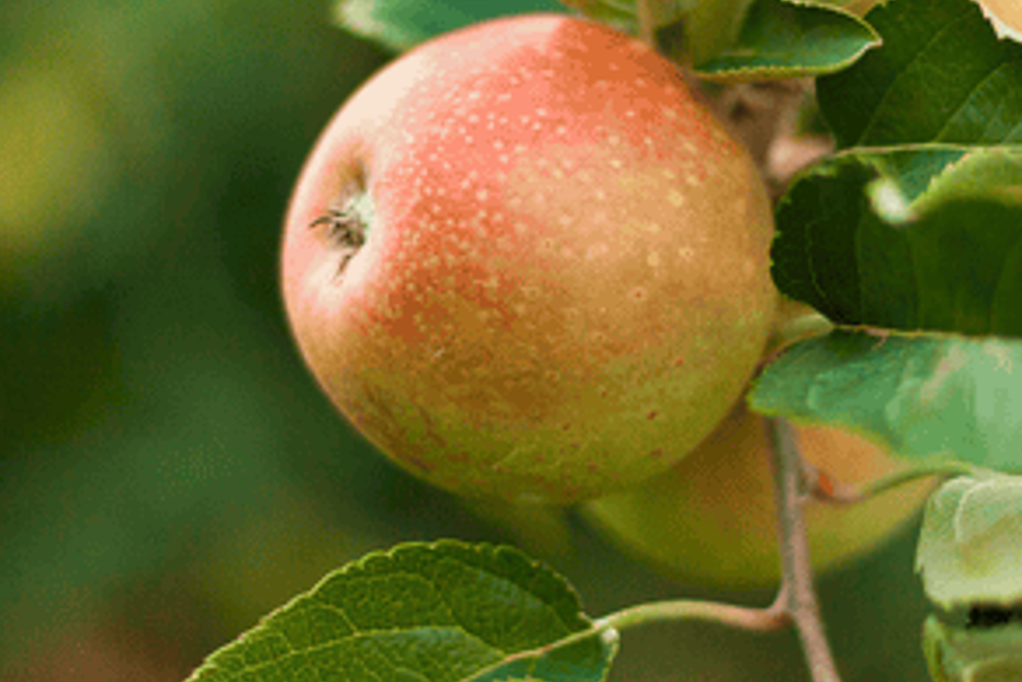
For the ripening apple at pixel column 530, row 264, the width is 6.9 centimetres.
